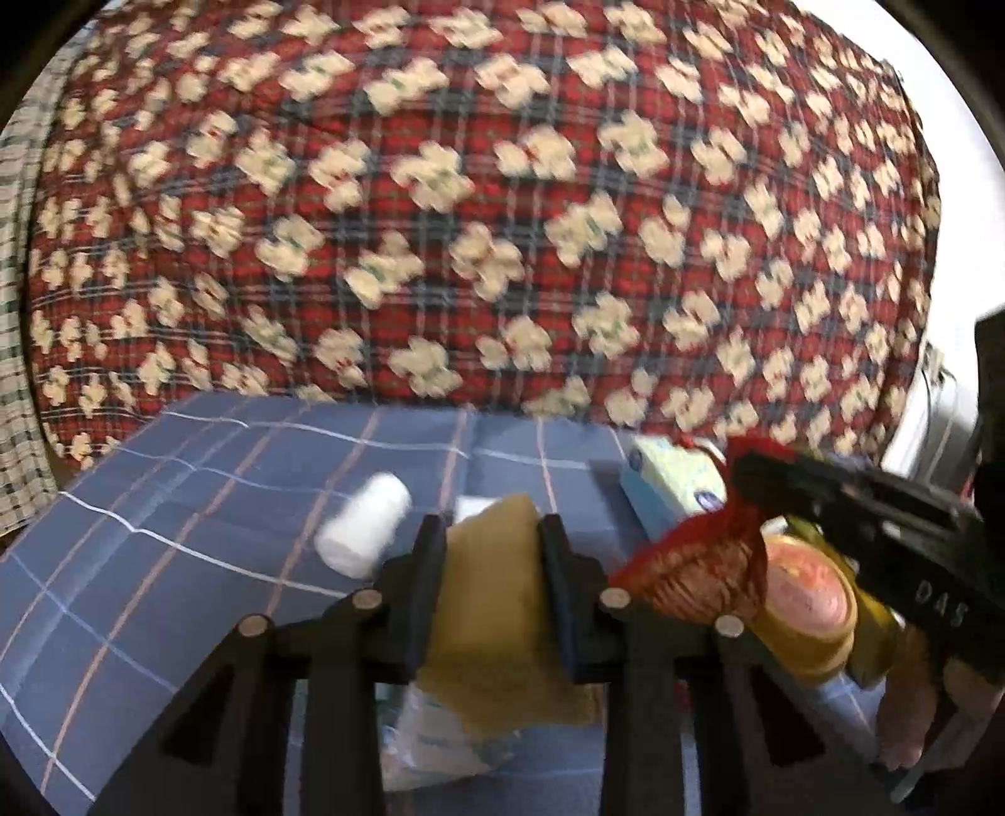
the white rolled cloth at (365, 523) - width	0.038 m
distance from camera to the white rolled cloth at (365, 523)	0.217 m
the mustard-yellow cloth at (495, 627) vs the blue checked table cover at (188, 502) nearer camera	The mustard-yellow cloth
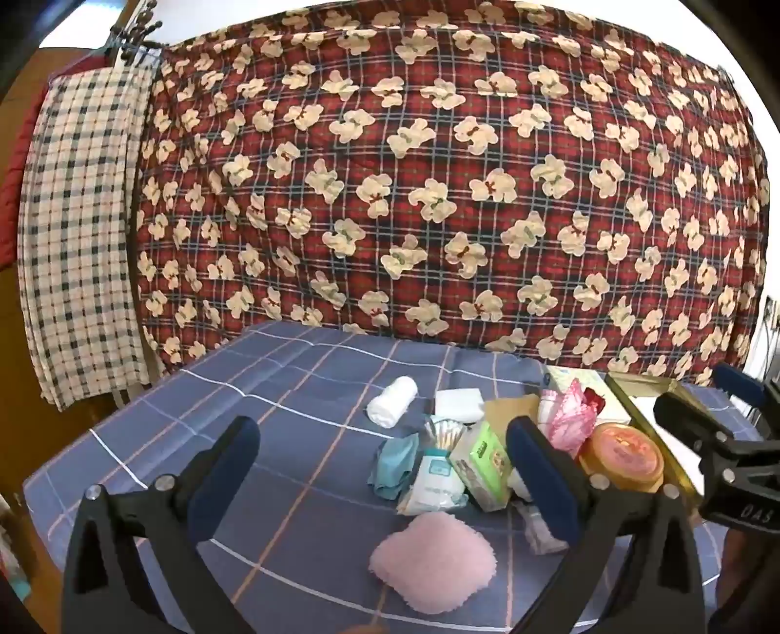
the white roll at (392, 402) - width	0.036 m
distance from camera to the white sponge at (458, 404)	0.313 m
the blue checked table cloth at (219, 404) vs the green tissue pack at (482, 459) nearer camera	The green tissue pack
